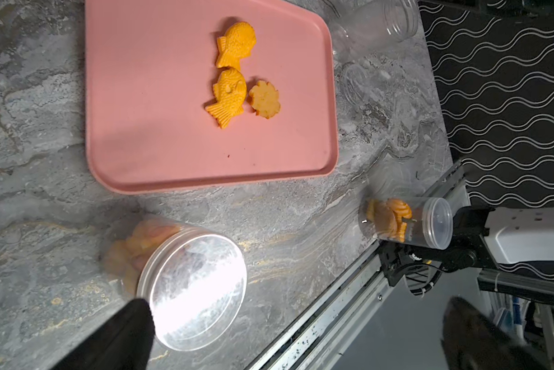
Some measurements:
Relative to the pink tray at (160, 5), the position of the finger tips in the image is lower.
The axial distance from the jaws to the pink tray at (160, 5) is 26.6 cm.
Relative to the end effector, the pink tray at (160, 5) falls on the left.
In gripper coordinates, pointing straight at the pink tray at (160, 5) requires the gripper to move up.
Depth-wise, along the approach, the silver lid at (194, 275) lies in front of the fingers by 6.4 cm.
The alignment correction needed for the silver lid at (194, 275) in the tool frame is 6.2 cm left and 5.5 cm down.
